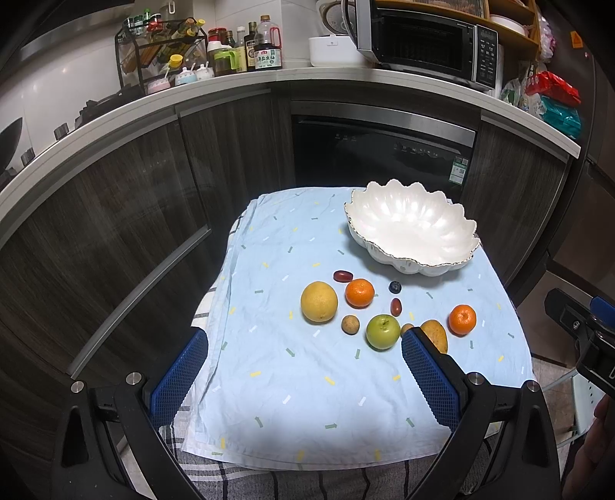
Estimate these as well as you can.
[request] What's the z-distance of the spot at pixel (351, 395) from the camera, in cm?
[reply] Approximately 26.3 cm.
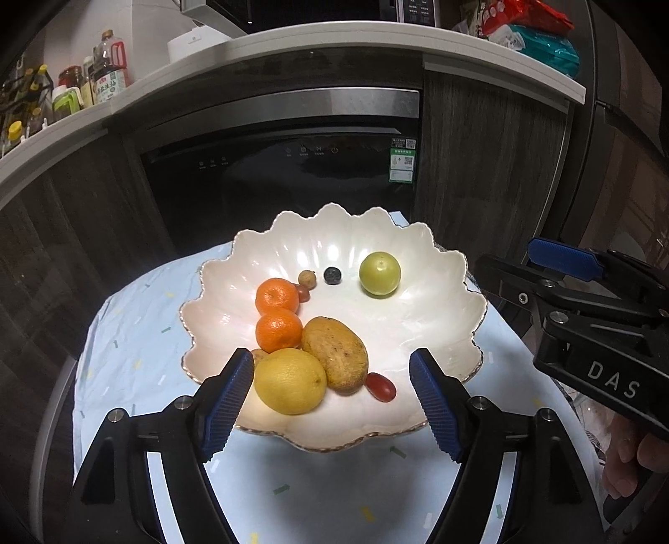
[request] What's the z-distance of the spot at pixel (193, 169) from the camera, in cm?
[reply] Approximately 44.3 cm.
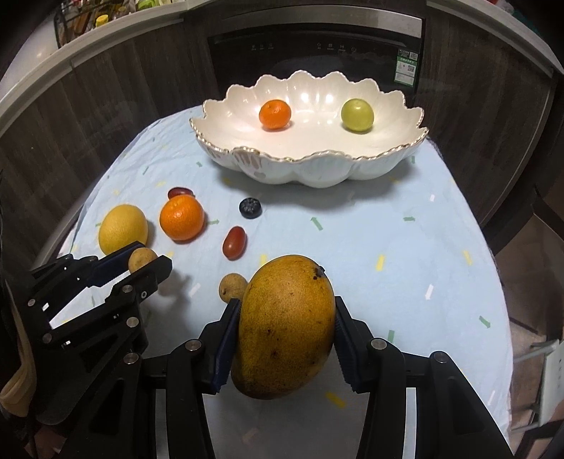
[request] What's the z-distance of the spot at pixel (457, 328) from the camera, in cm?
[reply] Approximately 11.9 cm.
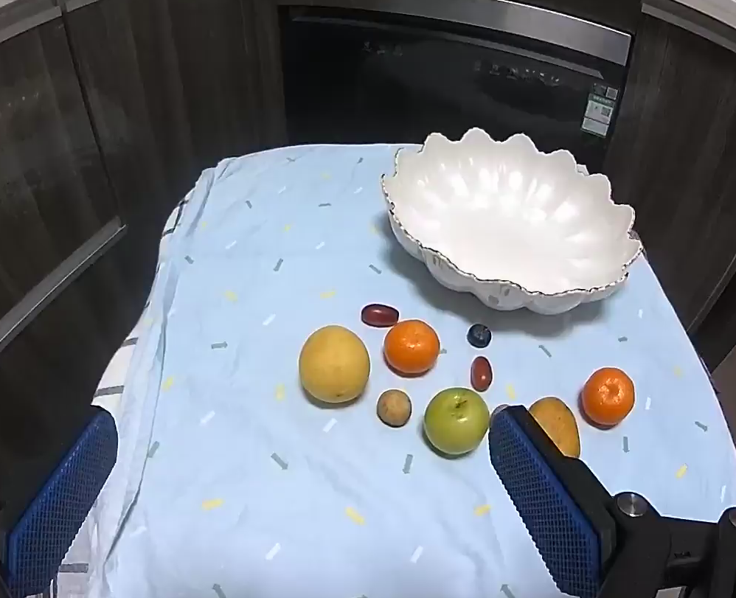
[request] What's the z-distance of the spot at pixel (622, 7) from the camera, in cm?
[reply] Approximately 46.5 cm.
